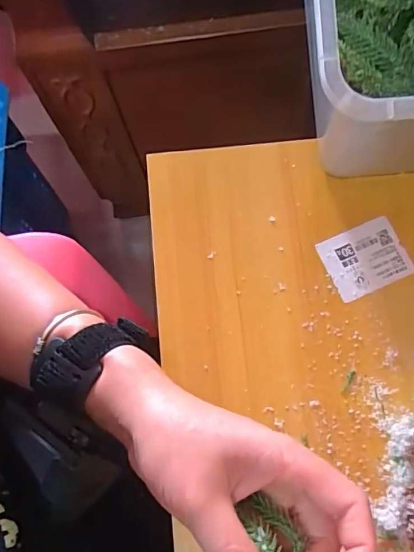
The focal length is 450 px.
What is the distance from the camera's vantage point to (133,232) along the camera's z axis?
955 millimetres

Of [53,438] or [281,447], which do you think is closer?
[281,447]

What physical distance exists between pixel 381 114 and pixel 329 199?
139mm

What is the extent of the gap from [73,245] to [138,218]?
580mm

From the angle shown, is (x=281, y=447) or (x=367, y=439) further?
(x=367, y=439)

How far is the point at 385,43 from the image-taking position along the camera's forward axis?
0.24m

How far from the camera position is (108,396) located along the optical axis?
0.724 ft

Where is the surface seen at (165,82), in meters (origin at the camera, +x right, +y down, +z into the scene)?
(-0.046, -0.234, 0.608)

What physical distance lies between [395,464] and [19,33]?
1.849ft

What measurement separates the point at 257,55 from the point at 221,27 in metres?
0.05

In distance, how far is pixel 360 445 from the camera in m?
0.28

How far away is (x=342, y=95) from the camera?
0.21 m

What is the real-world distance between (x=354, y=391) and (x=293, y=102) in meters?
0.47

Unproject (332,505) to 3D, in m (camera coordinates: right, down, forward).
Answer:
(0.056, 0.103, 0.183)

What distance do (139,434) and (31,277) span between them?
12.0cm

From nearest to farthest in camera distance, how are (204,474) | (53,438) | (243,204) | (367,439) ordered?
(204,474)
(53,438)
(367,439)
(243,204)

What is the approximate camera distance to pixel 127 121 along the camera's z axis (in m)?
0.66

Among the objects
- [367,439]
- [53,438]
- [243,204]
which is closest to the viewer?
[53,438]

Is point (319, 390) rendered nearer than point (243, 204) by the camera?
Yes

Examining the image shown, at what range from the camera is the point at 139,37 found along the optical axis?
0.55m

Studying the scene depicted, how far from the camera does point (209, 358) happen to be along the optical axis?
1.010 feet

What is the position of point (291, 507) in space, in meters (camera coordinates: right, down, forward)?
(0.042, 0.113, 0.201)

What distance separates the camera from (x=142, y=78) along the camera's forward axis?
59.7 centimetres
